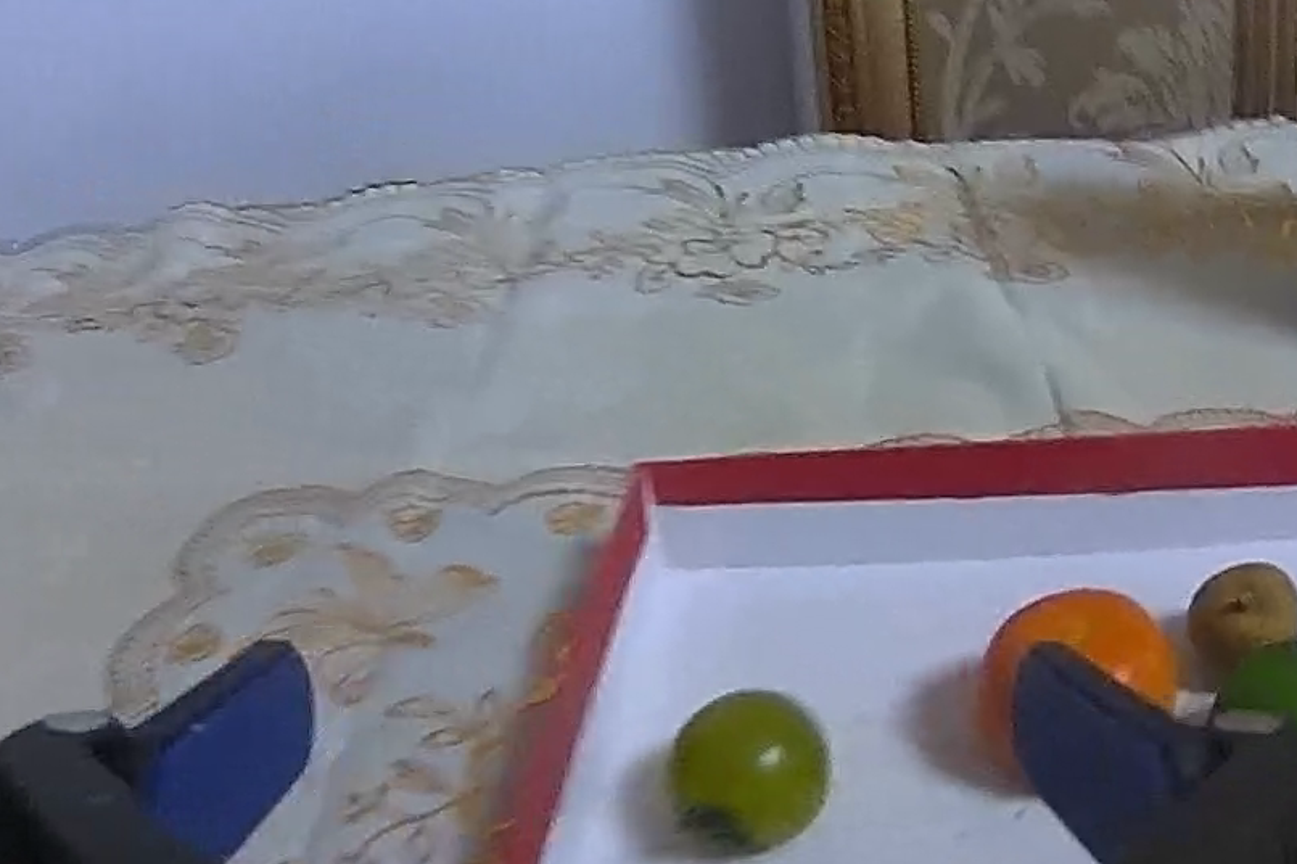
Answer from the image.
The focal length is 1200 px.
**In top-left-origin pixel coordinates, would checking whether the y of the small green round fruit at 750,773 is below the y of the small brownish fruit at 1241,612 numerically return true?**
no

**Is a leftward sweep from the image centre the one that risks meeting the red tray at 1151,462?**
no

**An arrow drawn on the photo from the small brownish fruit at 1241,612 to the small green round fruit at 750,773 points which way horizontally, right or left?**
left

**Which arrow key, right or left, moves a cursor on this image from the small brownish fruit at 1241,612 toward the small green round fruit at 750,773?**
left

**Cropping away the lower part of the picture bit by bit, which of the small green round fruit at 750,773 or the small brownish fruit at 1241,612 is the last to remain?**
the small brownish fruit

